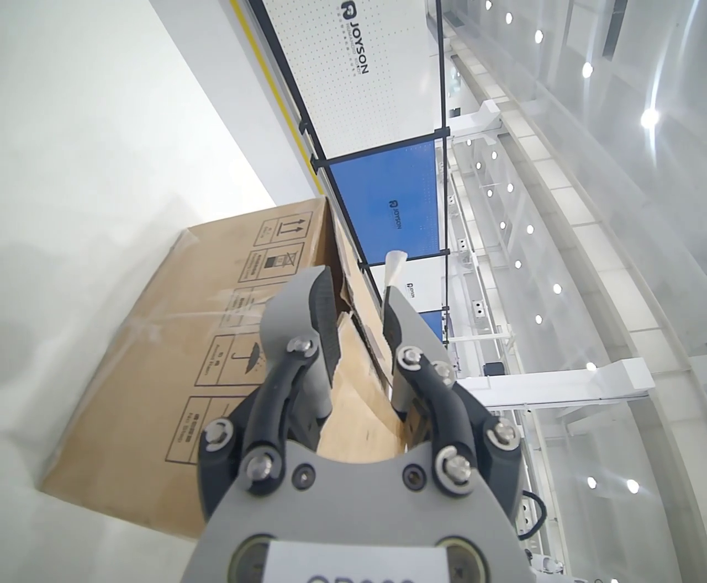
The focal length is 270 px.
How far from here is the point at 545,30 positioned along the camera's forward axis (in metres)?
5.220

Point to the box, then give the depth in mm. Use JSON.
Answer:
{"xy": [182, 343], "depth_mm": 171}

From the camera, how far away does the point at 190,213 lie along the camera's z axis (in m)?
0.283

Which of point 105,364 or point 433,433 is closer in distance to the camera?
point 433,433

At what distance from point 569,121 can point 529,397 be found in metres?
6.002

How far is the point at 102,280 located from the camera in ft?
0.640

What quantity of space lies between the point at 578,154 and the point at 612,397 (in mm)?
5032

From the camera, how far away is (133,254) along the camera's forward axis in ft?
0.724

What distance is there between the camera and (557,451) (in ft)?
19.030

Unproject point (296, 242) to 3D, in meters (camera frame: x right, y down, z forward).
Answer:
(-0.049, -0.038, 0.203)

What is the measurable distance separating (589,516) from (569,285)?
15.772ft

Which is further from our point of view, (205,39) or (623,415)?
(623,415)

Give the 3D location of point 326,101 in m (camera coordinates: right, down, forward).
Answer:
(-0.258, -1.400, 1.895)

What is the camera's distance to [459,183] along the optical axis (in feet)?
26.399

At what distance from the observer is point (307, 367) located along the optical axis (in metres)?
0.085

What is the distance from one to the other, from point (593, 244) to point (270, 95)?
21.026 ft

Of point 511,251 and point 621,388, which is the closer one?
point 621,388

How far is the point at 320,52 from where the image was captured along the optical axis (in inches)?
64.86
